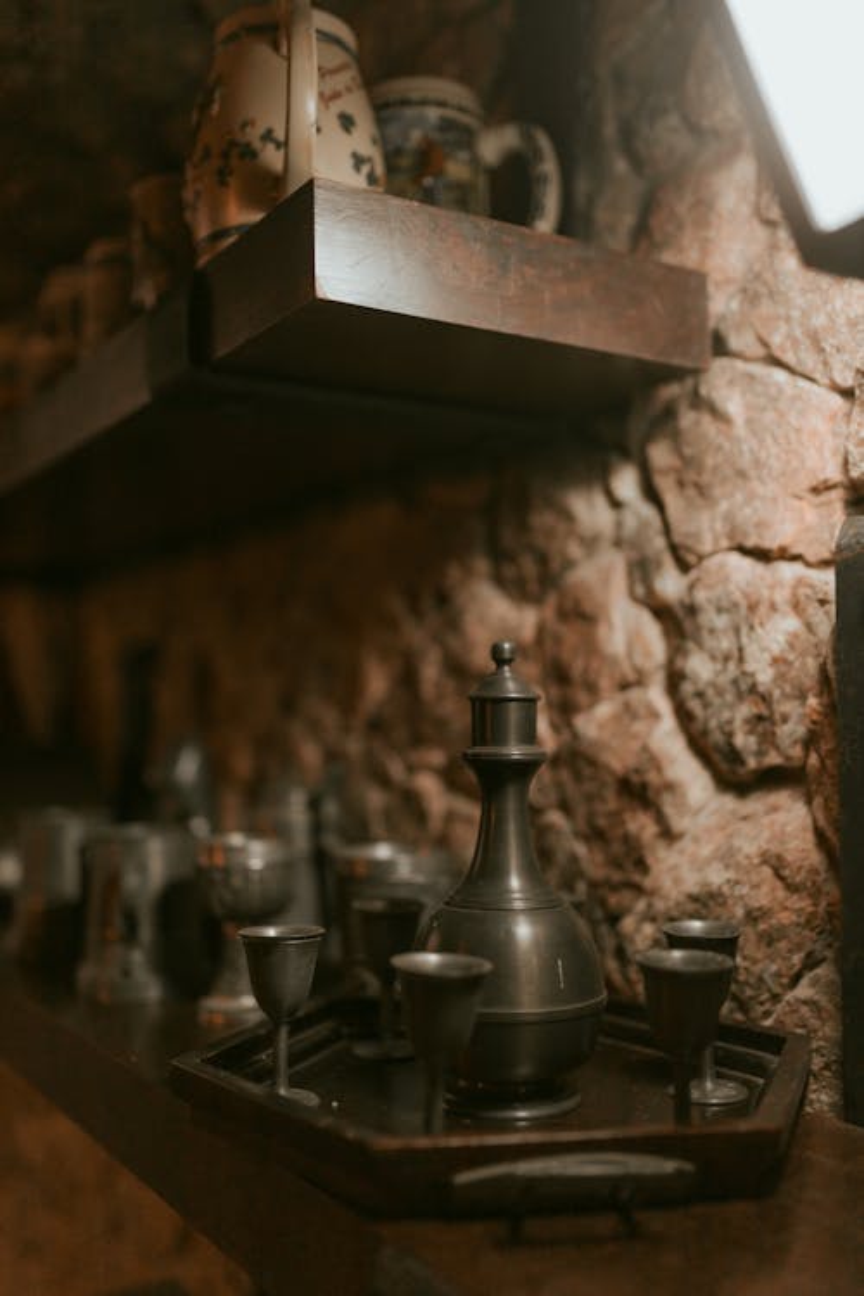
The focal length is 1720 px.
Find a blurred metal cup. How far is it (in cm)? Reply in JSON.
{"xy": [137, 913], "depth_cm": 126.5}
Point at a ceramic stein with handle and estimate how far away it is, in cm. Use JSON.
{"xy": [458, 149], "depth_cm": 108.6}
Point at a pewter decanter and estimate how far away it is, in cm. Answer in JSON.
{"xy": [515, 930], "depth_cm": 89.9}
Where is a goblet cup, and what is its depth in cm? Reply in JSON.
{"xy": [237, 906], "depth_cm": 114.9}
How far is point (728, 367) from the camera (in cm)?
106.6
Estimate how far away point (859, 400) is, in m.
0.982
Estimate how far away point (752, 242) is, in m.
1.058
